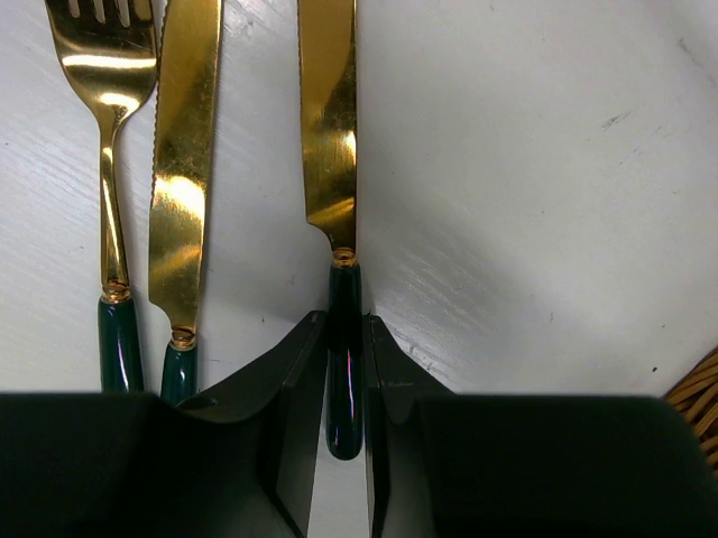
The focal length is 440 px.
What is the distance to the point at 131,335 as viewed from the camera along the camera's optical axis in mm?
135

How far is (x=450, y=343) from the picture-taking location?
15.8 cm

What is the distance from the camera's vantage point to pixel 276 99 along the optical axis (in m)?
0.116

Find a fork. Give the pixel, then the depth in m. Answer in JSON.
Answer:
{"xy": [107, 112], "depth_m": 0.111}

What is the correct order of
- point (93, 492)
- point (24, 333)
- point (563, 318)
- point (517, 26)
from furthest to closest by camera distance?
point (563, 318) > point (24, 333) > point (517, 26) > point (93, 492)

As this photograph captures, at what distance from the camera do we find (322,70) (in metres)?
0.113

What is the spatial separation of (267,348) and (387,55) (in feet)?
0.319

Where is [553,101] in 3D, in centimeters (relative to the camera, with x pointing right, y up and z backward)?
(5.6, 4.9, -12.5)

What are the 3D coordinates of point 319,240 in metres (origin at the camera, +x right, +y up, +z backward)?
(-0.012, 0.010, -0.135)

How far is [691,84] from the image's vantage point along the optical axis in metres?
0.128

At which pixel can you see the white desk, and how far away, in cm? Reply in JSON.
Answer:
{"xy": [527, 203], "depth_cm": 13.8}

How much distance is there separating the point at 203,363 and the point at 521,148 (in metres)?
0.123

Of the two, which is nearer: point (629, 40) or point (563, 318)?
point (629, 40)

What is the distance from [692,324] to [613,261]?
0.051 m

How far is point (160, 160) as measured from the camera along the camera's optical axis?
11.8 cm

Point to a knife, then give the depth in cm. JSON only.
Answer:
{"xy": [329, 135], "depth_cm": 12.0}

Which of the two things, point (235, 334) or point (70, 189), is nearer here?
point (70, 189)

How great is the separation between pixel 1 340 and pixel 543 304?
17.9cm

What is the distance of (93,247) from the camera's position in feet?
0.417

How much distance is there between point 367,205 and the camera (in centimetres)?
13.2
